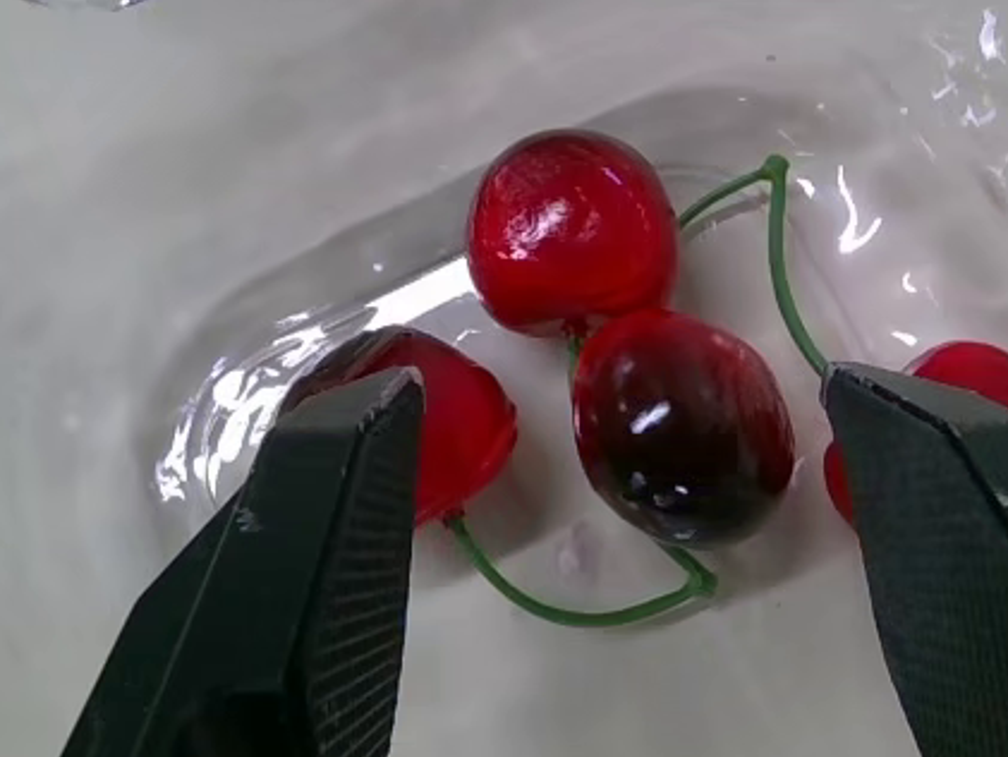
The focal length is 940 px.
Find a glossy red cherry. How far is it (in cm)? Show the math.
Pixel: (681, 420)
Endpoints: (672, 312), (695, 544)
Span in pixels = √((695 - 672)² + (544 - 312)²) = 233 px
Real span ≈ 3.0 cm
Depth = focal length · real span / span in pixels = 940 · 3.0 / 233 = 12.1 cm
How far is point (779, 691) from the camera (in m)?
0.132
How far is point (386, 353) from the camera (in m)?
0.130
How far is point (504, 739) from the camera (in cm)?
13.5
